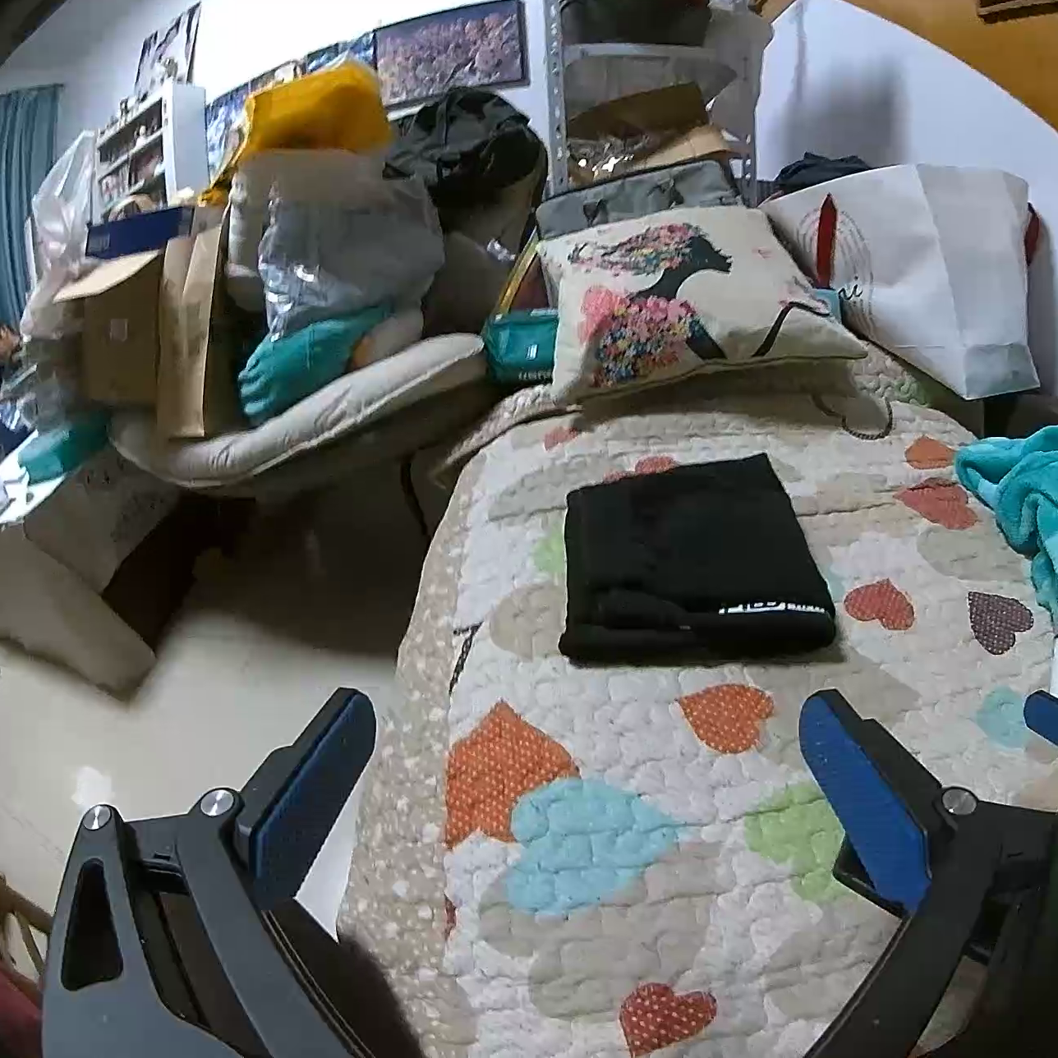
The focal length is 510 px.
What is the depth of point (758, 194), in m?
0.70
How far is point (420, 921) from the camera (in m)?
0.21
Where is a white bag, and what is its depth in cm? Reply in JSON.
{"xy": [942, 269], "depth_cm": 45.6}
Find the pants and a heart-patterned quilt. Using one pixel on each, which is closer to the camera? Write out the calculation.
Pants: pixel (684, 557), depth ≈ 34.6 cm
Heart-patterned quilt: pixel (640, 820), depth ≈ 24.8 cm
Depths: 24.8 < 34.6
Closer: heart-patterned quilt
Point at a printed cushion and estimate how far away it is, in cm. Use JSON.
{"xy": [672, 305], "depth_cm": 51.9}
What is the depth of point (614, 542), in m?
0.36
